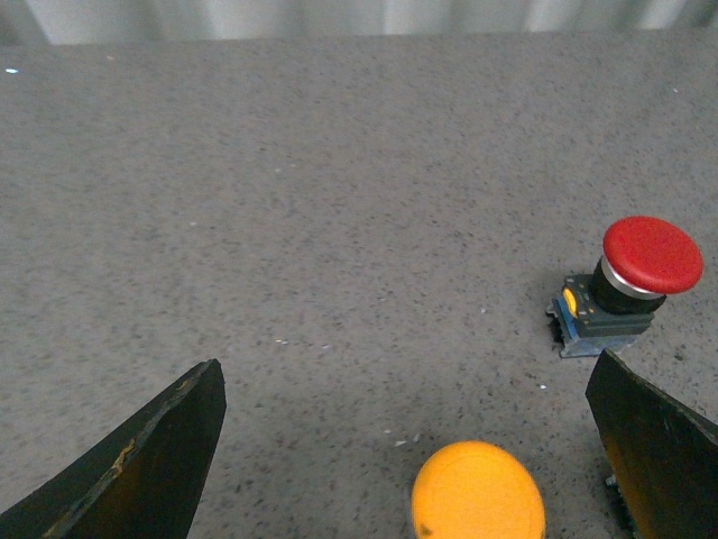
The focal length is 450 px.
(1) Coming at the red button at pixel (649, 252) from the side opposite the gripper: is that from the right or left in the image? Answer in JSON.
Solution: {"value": "right"}
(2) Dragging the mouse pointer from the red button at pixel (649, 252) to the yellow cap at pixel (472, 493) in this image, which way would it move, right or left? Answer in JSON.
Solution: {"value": "left"}
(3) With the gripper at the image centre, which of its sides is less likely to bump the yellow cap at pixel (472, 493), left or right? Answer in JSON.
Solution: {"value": "left"}
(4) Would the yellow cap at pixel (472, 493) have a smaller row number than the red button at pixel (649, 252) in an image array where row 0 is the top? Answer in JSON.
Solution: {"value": "no"}
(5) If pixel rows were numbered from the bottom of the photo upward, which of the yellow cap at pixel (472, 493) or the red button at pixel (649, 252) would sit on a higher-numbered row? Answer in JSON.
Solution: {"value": "the red button"}
